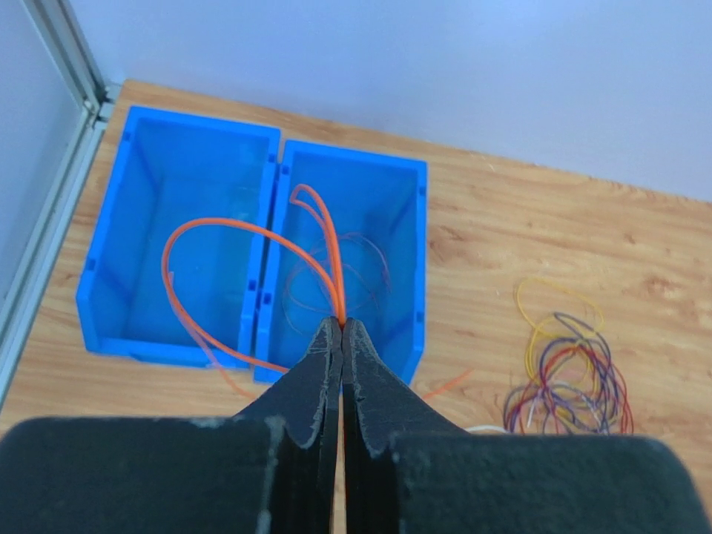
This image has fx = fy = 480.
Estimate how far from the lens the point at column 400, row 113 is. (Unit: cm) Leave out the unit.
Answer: 62.1
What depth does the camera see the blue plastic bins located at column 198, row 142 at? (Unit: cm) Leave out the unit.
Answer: 50.9
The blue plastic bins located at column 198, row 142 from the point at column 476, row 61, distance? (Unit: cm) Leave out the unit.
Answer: 31.4
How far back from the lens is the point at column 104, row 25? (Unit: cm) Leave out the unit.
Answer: 53.9
